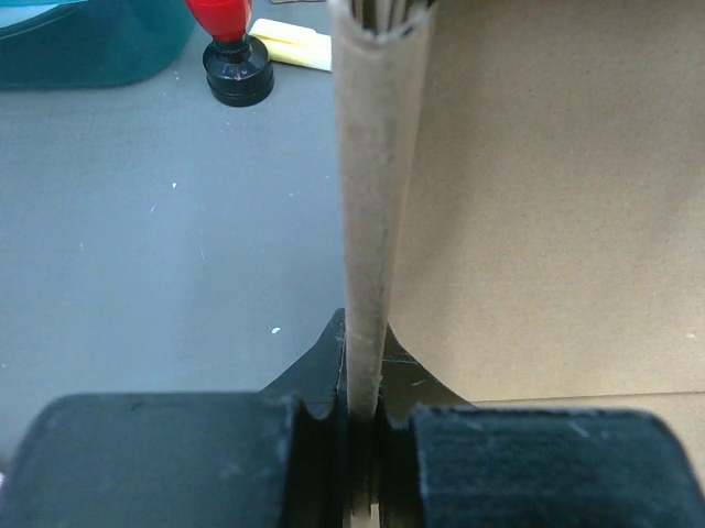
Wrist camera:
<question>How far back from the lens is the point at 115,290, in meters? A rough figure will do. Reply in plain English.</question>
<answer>In camera coordinates, the point at 115,290 has a depth of 0.22 meters.</answer>
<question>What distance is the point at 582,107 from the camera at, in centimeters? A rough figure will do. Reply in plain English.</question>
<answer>In camera coordinates, the point at 582,107 has a depth of 12 centimeters.</answer>
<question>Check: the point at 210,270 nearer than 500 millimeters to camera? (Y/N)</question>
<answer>Y.</answer>
